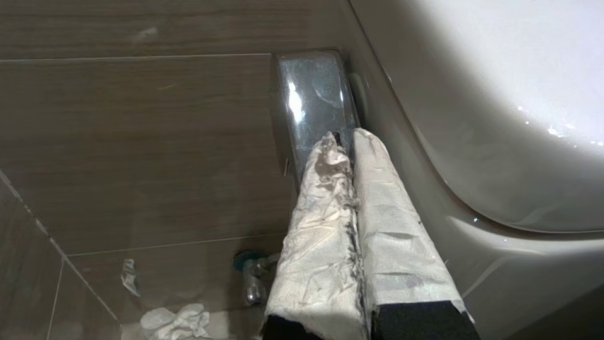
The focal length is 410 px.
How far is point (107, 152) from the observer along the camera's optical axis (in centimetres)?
47.5

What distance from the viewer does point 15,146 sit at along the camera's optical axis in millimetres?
445

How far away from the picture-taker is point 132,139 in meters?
0.46

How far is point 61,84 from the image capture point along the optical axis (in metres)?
0.40

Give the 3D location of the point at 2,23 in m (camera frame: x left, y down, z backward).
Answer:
(0.251, -0.123, -0.341)

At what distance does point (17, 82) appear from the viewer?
0.39m

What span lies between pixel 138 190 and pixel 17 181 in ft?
0.44

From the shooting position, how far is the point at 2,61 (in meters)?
0.37

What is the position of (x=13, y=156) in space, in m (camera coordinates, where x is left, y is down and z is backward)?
(0.322, -0.015, -0.455)

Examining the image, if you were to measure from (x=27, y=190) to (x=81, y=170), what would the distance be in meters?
0.08

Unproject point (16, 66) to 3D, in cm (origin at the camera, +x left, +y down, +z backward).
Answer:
(26.1, -9.5, -37.3)

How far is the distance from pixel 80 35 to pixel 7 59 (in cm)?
7.4

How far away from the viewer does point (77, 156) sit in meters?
0.47

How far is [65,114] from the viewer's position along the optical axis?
42.3cm

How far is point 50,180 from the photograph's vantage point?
495 millimetres
